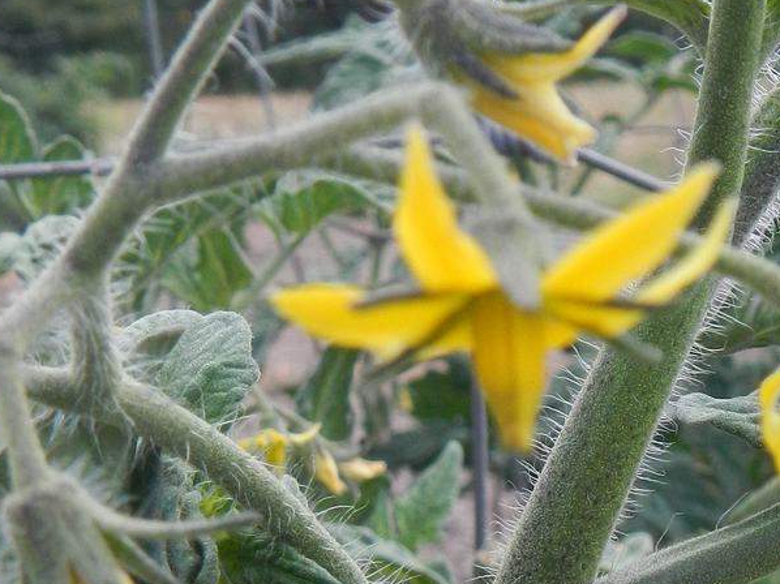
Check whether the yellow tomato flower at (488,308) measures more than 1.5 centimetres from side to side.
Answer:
Yes.
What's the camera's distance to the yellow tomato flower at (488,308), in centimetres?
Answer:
12.3 centimetres.
